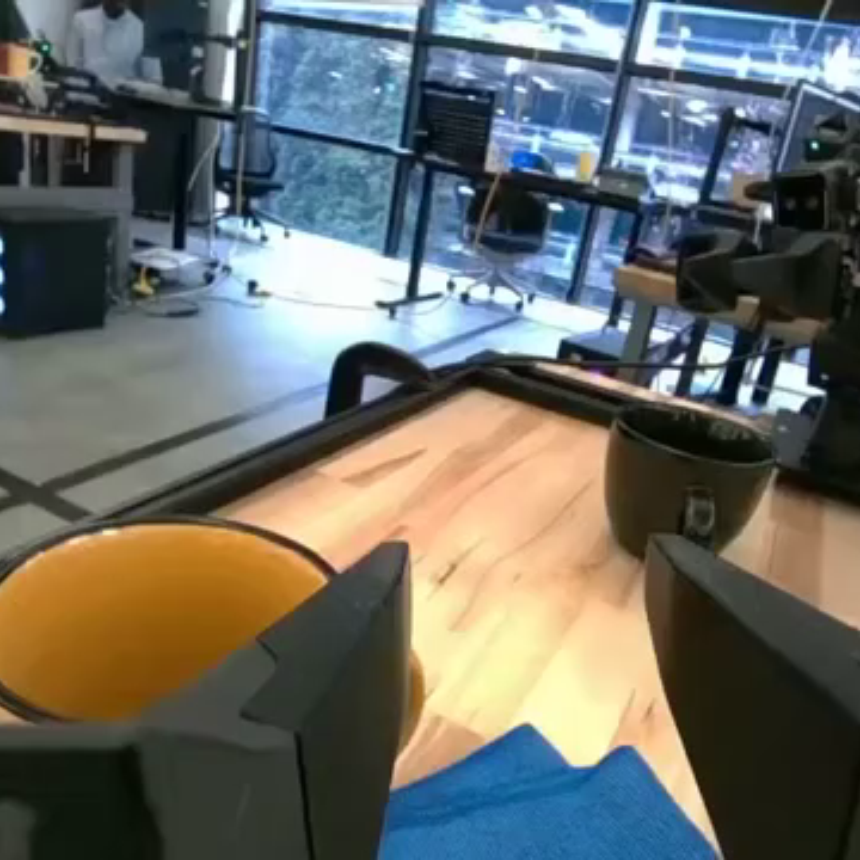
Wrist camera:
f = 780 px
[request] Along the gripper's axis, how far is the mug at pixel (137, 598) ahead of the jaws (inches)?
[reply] 5.7 in
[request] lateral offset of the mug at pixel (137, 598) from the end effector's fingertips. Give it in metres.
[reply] Left by 0.125 m
